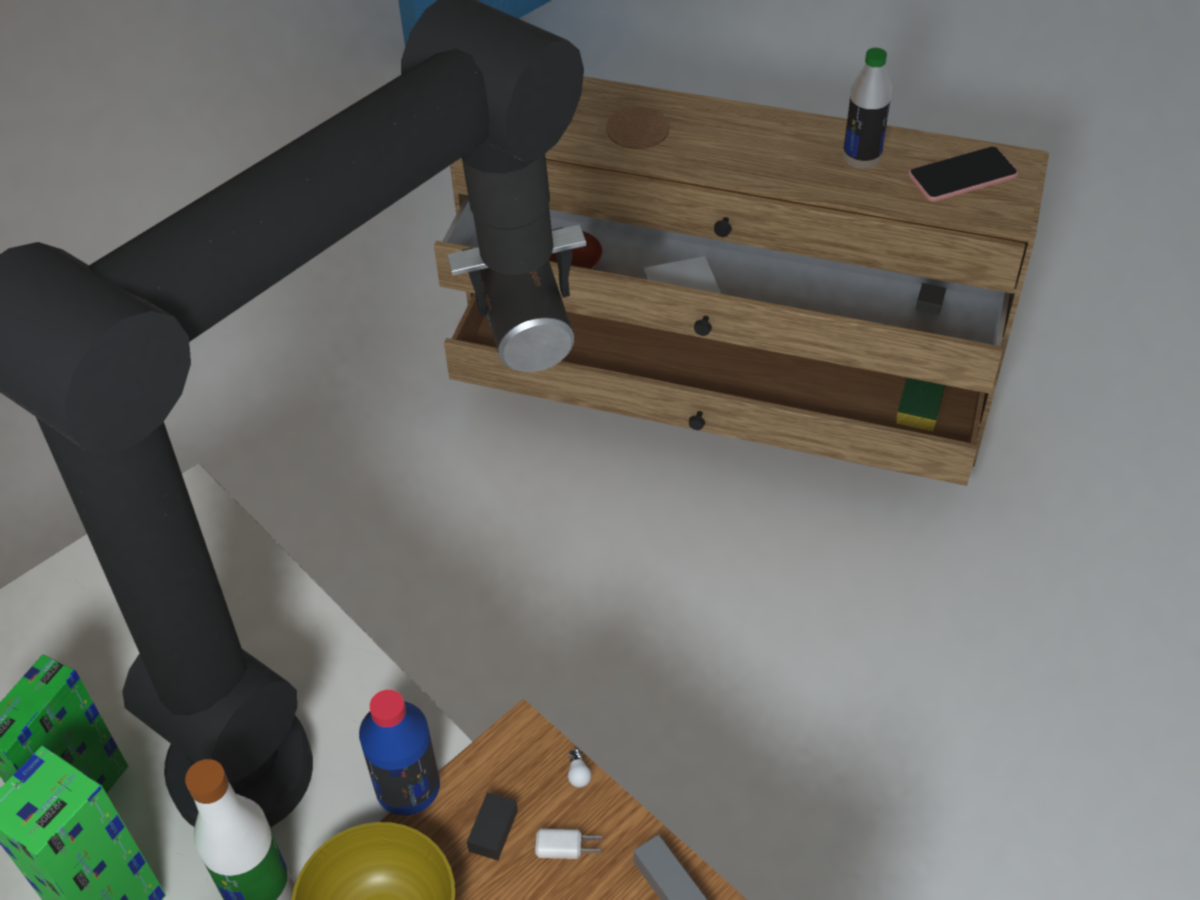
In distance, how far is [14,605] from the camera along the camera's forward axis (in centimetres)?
157.1

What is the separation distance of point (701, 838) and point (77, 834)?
1133 mm

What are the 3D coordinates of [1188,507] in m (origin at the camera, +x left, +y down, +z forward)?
(-0.978, 0.096, 2.511)

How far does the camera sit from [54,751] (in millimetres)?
1328

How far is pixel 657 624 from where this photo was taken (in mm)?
2387

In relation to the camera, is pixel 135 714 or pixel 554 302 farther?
pixel 554 302

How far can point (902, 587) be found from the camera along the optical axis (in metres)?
2.422

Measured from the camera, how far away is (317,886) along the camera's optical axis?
1.333 metres

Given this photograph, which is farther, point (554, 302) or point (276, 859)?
point (554, 302)

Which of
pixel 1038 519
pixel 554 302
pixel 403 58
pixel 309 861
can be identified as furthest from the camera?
pixel 1038 519

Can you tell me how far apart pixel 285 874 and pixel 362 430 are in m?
1.404

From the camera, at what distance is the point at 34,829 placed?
117.8 centimetres

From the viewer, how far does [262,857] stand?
1.260 metres

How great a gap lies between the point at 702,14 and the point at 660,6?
10.1 cm

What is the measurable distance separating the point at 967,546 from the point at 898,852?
0.560m

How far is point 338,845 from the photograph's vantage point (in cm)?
134.0

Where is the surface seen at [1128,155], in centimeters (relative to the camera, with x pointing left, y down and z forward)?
(-107.9, -60.1, 308.5)
